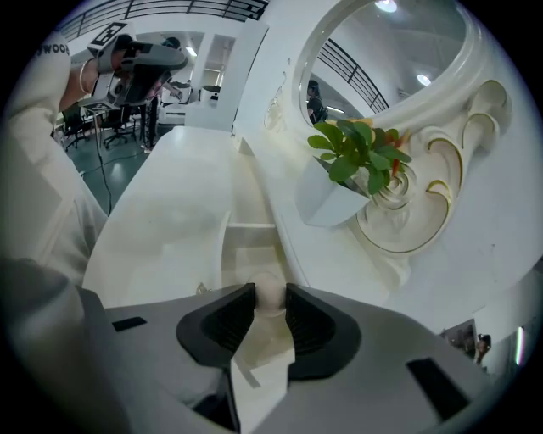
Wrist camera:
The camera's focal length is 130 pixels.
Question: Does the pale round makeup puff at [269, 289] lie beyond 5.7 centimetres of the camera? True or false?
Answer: True

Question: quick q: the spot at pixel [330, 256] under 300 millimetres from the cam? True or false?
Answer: True

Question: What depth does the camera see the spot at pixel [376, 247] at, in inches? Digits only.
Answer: 6.2

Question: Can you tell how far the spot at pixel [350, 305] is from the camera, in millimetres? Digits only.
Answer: 61

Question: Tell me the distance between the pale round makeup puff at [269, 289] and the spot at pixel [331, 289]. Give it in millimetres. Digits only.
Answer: 68

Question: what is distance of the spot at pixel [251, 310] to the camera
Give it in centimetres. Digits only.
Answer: 9.8

